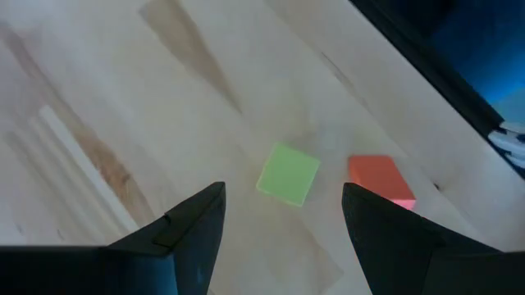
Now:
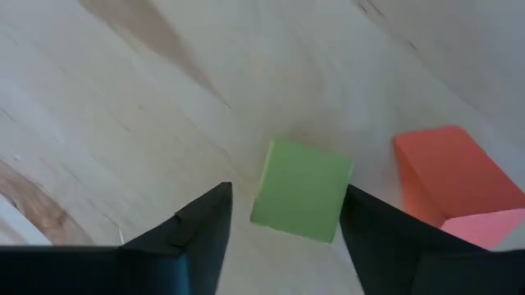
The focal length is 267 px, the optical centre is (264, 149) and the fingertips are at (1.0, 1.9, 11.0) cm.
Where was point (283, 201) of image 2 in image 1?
[277, 179]
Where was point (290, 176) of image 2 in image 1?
[283, 165]
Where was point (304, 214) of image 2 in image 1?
[288, 187]
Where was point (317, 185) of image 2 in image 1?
[297, 172]
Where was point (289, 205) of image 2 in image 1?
[280, 181]
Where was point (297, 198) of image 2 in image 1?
[285, 178]
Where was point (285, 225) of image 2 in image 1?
[276, 192]
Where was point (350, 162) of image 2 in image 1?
[317, 162]
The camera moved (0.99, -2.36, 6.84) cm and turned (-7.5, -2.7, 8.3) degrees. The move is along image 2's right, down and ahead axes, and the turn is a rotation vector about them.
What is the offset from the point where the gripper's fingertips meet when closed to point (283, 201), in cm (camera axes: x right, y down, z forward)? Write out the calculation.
Same point in image 1: (277, 179)
Lens distortion: small
With the camera's turn undone = (277, 179) rotated by (7.5, 2.7, -8.3) degrees = (291, 141)
Disparity in y = 141 − 201 = -60 px
Pixels from centre = 141 − 149 = -8 px
Depth = (focal length × move down − pixels from centre × move ahead) / disparity = (267 × (-2.36) − (-8) × 6.84) / (-60) = (-630.12 − (-54.72)) / (-60) = -575.4 / (-60) = 9.6 cm
Right of the camera = (x − centre x) × depth / focal length = (283 − 264) × 9.6 / 267 = 0.7 cm
Down from the camera = (y − centre y) × depth / focal length = (201 − 149) × 9.6 / 267 = 1.9 cm
From the fingertips = (right, down, depth) − fingertips = (0.7, 1.9, 9.6) − (1.0, 1.9, 11.0) = (-0.3, 0.0, -1.4) cm
If I closed now, would that point be between the fingertips? yes
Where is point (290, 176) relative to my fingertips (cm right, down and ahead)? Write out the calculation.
Same point in image 1: (283, 165)
Lens distortion: small
With the camera's turn undone = (283, 165) rotated by (7.5, 2.7, -8.3) degrees = (295, 126)
Disparity in y = 126 − 176 = -50 px
Pixels from centre = 126 − 149 = -23 px
Depth = (focal length × move down − pixels from centre × move ahead) / disparity = (267 × (-2.36) − (-23) × 6.84) / (-50) = (-630.12 − (-157.32)) / (-50) = -472.8 / (-50) = 9.5 cm
Right of the camera = (x − centre x) × depth / focal length = (290 − 264) × 9.5 / 267 = 0.9 cm
Down from the camera = (y − centre y) × depth / focal length = (176 − 149) × 9.5 / 267 = 1.0 cm
From the fingertips = (right, down, depth) − fingertips = (0.9, 1.0, 9.5) − (1.0, 1.9, 11.0) = (-0.1, -0.9, -1.5) cm
If I closed now, would that point be between the fingertips? maybe
